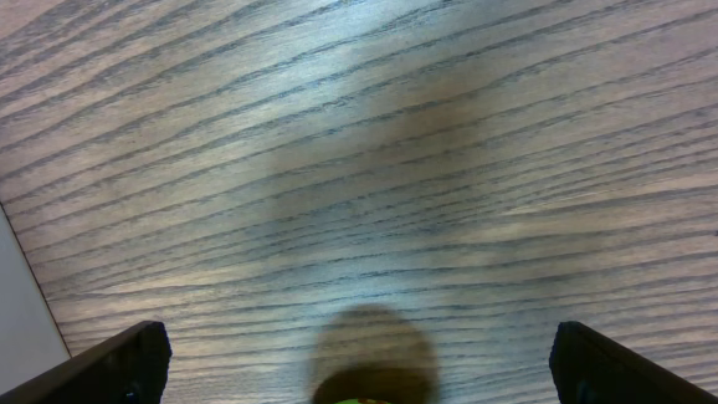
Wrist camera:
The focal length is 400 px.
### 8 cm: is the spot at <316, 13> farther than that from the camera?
Yes

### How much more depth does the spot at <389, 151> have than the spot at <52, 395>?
Looks like 8.6 cm.

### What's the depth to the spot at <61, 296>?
That's 18.0 cm.

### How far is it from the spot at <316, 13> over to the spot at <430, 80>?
About 4.5 cm.

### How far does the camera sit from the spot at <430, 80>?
Close to 13.8 cm.

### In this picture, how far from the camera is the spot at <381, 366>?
Maybe 17.8 cm.

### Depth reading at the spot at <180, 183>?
It's 15.7 cm away.

